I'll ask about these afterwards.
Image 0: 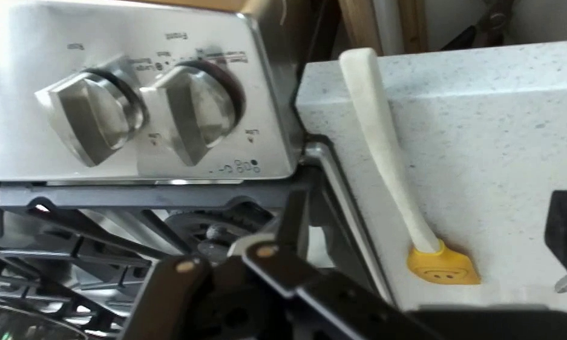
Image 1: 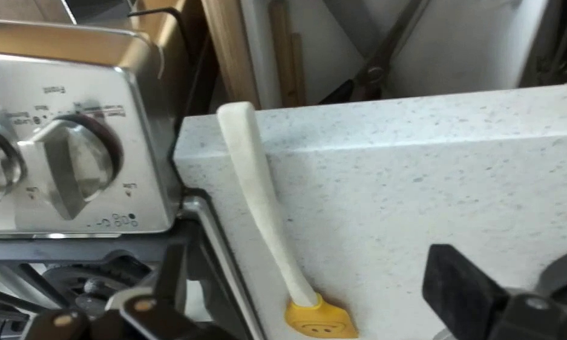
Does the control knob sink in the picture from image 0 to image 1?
Yes.
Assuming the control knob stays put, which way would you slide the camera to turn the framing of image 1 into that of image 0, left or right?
Left.
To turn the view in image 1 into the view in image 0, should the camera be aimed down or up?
Down.
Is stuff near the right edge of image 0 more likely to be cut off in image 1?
No.
